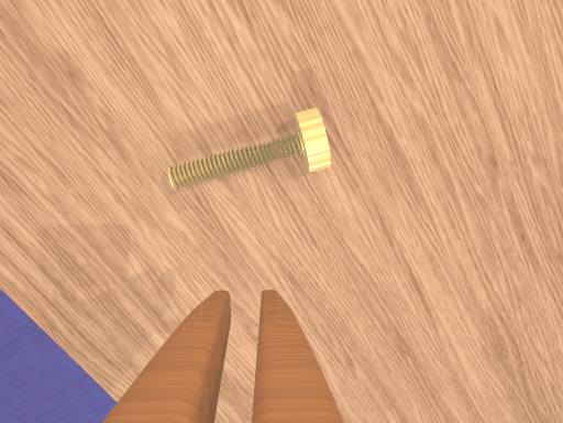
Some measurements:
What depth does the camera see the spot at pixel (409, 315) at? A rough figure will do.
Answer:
I'd say 29 centimeters.
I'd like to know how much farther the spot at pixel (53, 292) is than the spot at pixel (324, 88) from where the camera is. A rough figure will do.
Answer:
4 centimeters, approximately.
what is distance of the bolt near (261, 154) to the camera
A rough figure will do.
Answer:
Around 22 centimeters.
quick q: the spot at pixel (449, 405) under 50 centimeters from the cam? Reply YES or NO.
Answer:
YES
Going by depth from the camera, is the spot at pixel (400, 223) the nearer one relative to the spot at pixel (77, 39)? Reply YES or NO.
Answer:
NO
